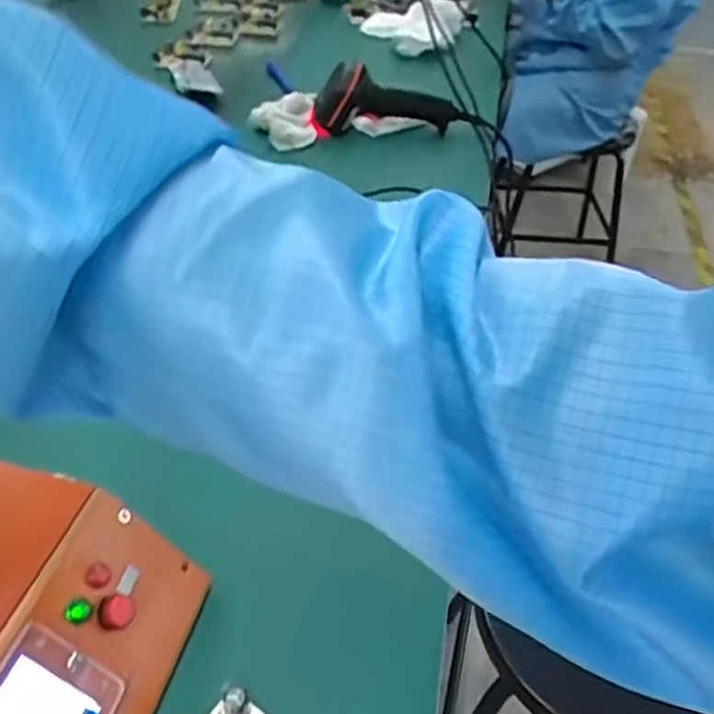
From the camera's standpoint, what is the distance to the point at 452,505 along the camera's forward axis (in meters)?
0.21

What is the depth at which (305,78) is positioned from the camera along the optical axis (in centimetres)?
134.3

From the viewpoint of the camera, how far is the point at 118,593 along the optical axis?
356mm

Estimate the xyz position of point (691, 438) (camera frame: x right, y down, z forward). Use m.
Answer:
(0.093, 0.023, 0.190)

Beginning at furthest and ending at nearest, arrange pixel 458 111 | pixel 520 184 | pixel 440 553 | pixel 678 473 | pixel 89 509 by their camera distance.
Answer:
pixel 520 184 → pixel 458 111 → pixel 89 509 → pixel 440 553 → pixel 678 473

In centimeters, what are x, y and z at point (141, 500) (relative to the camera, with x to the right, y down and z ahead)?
(-12.1, 8.1, 38.5)

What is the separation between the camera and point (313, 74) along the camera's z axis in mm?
1308

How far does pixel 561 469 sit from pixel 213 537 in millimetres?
253

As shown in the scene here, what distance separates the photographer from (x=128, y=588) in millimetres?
361

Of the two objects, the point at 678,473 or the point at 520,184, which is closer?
the point at 678,473

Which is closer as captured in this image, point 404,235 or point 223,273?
point 223,273

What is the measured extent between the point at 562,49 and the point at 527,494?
4.648 ft

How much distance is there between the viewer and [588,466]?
20.5 cm

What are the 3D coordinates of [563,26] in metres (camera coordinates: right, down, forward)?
(0.422, -0.675, 1.402)

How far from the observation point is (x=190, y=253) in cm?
19.9

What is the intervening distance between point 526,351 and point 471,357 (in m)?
0.02

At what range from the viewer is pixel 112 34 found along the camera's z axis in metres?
1.04

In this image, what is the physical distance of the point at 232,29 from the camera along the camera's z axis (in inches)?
45.00

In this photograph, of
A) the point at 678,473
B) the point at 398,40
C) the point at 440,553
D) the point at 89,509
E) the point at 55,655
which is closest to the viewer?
the point at 678,473

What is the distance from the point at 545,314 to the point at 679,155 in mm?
2326

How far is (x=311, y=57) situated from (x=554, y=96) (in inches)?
18.32

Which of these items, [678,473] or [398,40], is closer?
[678,473]

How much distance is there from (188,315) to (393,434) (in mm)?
69
